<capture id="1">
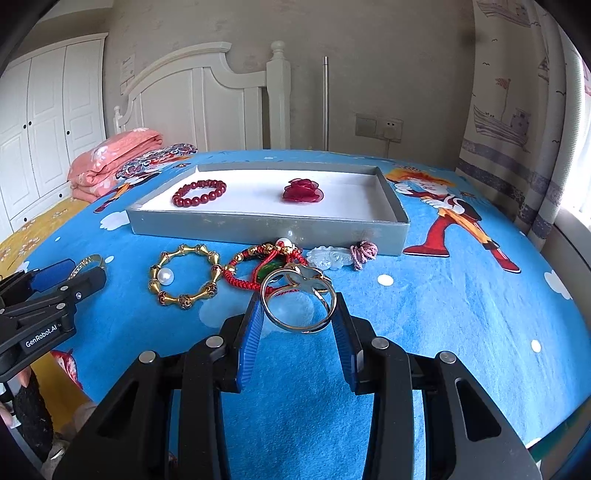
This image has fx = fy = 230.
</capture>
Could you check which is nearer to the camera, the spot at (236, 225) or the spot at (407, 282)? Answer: the spot at (407, 282)
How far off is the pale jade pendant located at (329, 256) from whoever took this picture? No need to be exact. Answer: 17 cm
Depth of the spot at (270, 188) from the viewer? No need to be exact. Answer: 31 cm
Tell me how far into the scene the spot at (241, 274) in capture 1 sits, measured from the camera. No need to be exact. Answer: 17 cm
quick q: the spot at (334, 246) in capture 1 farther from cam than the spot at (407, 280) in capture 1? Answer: yes
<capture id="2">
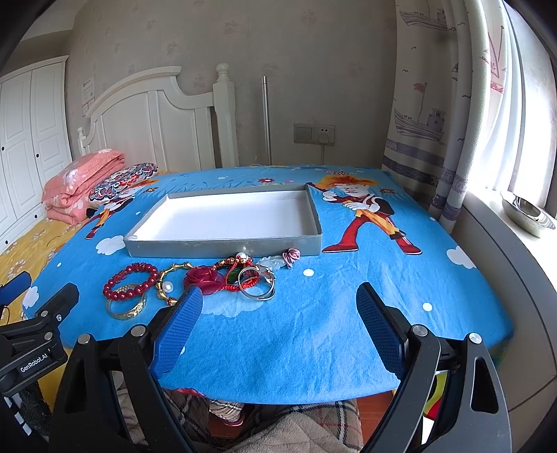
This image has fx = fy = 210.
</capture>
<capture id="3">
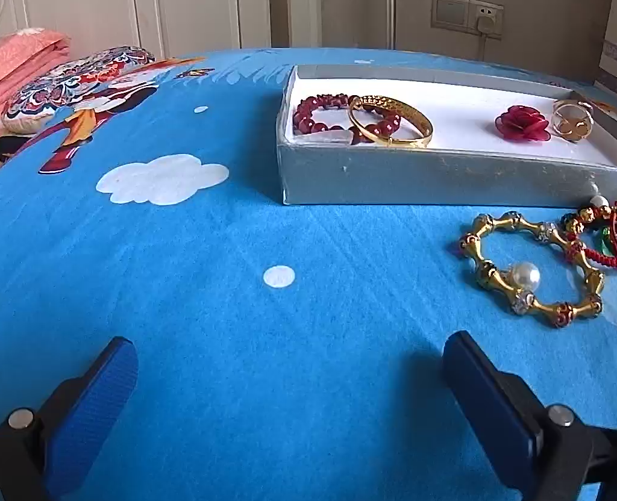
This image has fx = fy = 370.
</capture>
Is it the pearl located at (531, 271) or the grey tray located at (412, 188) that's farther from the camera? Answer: the grey tray
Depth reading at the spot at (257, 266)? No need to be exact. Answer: 15 cm
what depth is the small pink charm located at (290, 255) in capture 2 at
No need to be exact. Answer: 25 cm
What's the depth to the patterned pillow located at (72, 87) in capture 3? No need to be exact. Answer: 54 cm
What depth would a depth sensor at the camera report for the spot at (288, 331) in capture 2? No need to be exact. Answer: 18 cm
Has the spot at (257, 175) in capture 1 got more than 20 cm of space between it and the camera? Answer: yes
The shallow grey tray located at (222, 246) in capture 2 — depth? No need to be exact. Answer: 26 cm
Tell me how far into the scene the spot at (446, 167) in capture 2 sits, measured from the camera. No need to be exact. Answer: 32 cm
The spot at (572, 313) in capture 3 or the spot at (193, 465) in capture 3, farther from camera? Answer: the spot at (572, 313) in capture 3
